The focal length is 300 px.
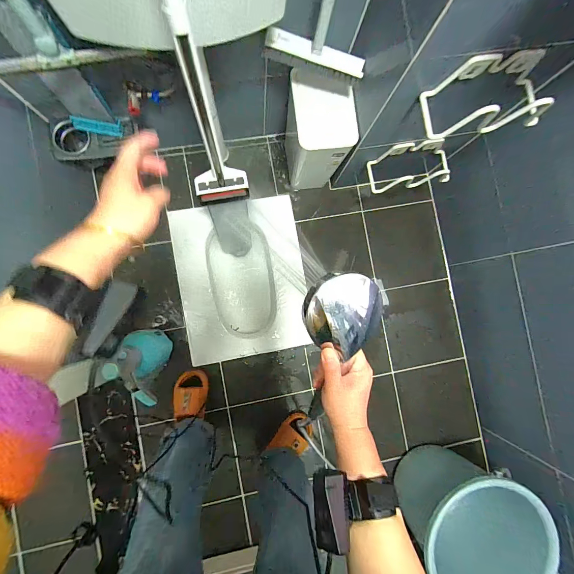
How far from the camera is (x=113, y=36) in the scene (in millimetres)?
516

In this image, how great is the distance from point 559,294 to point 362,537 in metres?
0.77

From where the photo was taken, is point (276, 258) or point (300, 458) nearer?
point (300, 458)

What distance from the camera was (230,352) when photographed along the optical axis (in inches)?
41.08

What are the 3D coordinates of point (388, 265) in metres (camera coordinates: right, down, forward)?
(0.420, -0.087, 1.252)

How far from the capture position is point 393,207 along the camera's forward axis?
117.2 cm

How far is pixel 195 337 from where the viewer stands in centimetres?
103.9

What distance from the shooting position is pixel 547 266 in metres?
0.76

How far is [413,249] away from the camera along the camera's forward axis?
1.18m

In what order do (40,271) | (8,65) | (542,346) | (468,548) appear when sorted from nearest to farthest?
(40,271) < (8,65) < (542,346) < (468,548)

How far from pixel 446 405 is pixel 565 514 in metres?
0.39

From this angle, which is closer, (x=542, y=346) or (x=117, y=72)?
(x=117, y=72)

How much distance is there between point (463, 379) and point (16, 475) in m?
1.25

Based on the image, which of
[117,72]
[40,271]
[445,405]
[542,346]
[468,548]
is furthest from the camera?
[445,405]

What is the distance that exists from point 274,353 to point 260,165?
68.4 centimetres

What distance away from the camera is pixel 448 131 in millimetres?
611

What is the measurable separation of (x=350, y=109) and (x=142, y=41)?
1.586 feet

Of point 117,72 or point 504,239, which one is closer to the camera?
point 117,72

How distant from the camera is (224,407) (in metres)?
1.01

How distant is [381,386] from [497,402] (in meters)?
0.37

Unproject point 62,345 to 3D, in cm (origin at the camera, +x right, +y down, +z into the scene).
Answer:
(-18.9, 4.9, 25.4)

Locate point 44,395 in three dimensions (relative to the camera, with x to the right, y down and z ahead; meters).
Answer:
(-0.177, 0.079, 0.220)

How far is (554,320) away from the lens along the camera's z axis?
76.3cm
